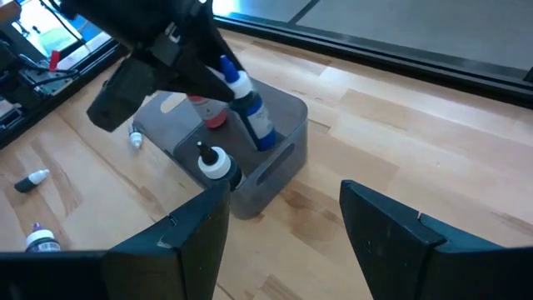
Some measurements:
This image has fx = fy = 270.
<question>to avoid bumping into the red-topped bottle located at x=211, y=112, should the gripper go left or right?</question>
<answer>Right.</answer>
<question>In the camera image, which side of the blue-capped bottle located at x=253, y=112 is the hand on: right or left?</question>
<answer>Right.</answer>
